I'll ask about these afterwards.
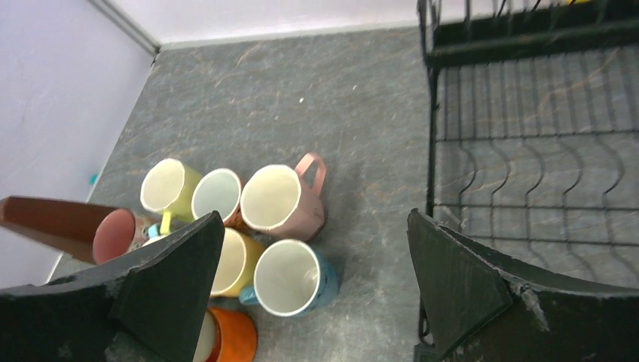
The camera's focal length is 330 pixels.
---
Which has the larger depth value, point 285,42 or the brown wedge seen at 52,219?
point 285,42
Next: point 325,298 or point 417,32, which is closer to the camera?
point 325,298
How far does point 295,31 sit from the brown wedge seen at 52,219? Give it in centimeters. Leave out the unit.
53.7
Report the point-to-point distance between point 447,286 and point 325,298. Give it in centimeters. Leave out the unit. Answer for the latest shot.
28.9
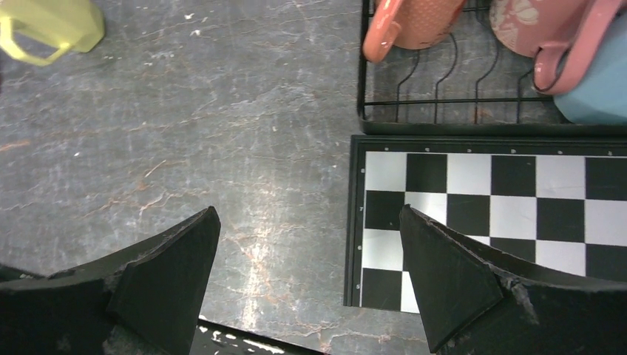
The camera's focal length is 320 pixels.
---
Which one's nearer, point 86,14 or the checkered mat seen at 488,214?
checkered mat seen at 488,214
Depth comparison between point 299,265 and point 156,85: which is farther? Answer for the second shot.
point 156,85
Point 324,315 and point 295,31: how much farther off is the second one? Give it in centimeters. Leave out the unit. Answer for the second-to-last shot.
23.1
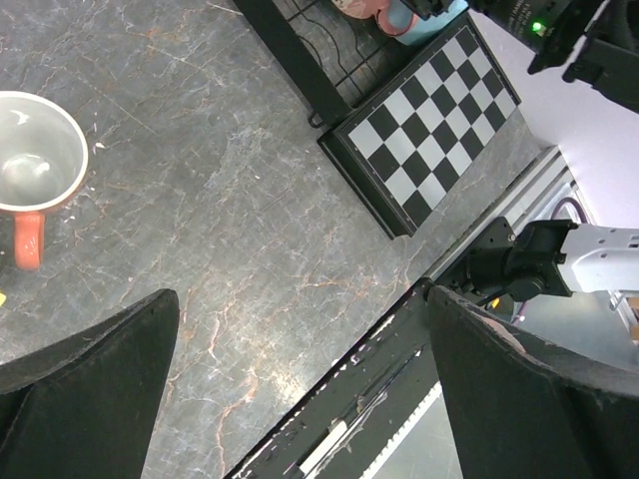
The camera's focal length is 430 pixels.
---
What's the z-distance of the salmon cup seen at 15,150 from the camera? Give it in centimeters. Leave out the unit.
34.4
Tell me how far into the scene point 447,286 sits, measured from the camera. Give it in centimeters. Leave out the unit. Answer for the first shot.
10.4
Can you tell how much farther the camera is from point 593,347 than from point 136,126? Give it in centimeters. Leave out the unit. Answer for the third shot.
32.5
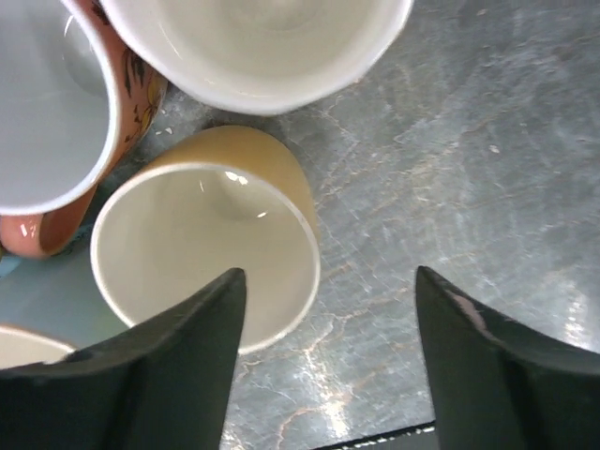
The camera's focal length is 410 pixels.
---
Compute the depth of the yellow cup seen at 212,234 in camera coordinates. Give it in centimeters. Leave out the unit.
22.6
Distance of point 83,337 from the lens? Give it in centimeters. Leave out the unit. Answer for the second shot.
6.2
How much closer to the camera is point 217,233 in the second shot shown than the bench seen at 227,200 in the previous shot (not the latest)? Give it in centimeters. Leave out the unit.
30.5
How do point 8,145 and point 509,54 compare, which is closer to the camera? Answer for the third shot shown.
point 8,145
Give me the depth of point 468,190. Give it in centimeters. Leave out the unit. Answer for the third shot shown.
63.5
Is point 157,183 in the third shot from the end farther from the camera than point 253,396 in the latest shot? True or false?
True
